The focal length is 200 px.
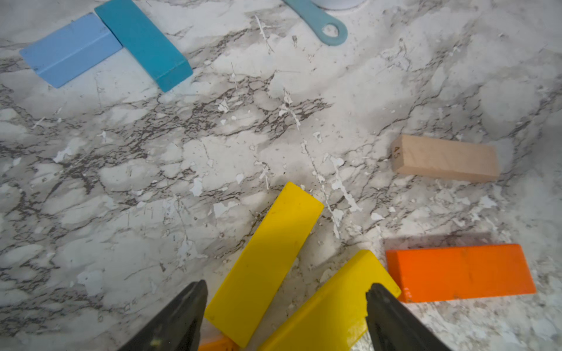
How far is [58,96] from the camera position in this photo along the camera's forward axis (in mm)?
158

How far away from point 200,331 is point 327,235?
10.0 centimetres

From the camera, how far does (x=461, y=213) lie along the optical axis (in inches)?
6.13

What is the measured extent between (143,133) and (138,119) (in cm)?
1.3

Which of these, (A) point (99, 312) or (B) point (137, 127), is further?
(B) point (137, 127)

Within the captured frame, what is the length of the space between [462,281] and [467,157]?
8.6 centimetres

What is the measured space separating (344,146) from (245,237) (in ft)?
0.338

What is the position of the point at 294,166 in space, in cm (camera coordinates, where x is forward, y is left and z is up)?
(15.6, -0.8, 0.9)

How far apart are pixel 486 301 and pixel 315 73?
8.34 inches

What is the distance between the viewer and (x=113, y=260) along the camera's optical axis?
129 mm

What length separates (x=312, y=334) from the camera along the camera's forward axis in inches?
4.45

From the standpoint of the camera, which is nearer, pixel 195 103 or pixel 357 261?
pixel 357 261

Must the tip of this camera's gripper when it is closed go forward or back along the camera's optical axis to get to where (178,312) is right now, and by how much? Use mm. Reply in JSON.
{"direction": "back", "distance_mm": 19}

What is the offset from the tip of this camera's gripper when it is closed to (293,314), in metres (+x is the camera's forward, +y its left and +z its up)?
(0.029, -0.006, -0.030)

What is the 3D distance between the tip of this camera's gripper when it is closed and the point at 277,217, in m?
0.043

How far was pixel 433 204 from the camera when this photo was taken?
0.156 m

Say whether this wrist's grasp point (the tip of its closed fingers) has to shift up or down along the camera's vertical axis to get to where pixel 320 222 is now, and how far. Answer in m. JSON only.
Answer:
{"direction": "up", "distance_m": 0.020}

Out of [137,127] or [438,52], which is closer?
[137,127]

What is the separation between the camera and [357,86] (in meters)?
0.182

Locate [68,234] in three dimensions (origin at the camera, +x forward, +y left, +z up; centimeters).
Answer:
(13.1, 14.4, -3.5)

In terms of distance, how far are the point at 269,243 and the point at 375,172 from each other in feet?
0.327

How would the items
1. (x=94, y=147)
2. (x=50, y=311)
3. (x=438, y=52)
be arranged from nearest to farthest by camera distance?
1. (x=50, y=311)
2. (x=94, y=147)
3. (x=438, y=52)

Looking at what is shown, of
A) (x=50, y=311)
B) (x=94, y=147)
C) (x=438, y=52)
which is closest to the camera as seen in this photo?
(x=50, y=311)

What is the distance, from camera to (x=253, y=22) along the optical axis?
194 mm

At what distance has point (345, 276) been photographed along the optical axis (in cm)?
12.1

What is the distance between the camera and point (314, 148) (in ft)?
0.529

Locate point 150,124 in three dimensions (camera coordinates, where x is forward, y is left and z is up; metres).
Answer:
(0.157, 0.106, 0.040)
